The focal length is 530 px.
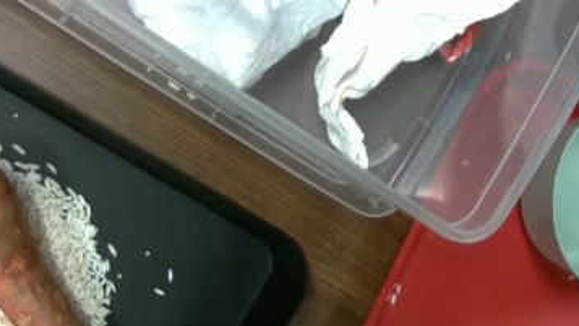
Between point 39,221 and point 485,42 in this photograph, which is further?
point 485,42

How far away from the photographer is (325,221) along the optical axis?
0.30 meters

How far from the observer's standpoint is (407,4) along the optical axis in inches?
11.13

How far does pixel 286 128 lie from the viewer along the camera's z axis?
204mm

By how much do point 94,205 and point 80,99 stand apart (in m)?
0.05

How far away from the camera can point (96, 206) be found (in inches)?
10.76

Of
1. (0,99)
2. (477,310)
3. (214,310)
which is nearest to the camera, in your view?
(0,99)

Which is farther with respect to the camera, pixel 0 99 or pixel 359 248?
pixel 359 248

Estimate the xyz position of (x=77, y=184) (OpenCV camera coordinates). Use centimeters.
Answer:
(-10.5, 1.1, 27.1)

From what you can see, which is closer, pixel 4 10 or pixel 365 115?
pixel 4 10

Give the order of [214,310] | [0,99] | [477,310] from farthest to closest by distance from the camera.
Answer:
[477,310] → [214,310] → [0,99]

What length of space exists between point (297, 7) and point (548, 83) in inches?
4.84

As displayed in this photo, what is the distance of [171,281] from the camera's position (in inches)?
11.12

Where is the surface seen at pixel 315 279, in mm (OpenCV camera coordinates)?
(15, 68, 303)

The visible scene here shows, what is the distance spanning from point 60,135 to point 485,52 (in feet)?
0.78

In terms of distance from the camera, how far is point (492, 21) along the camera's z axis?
30.4 centimetres

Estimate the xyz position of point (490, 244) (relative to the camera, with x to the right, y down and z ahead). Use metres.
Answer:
(0.129, 0.052, 0.325)

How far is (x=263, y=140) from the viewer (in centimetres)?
29.3

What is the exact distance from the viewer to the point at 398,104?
0.31m

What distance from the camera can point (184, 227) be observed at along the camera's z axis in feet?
0.93

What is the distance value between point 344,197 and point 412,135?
55 mm

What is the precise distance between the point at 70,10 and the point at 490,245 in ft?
0.89

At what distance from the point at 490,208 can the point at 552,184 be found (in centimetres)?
10.3
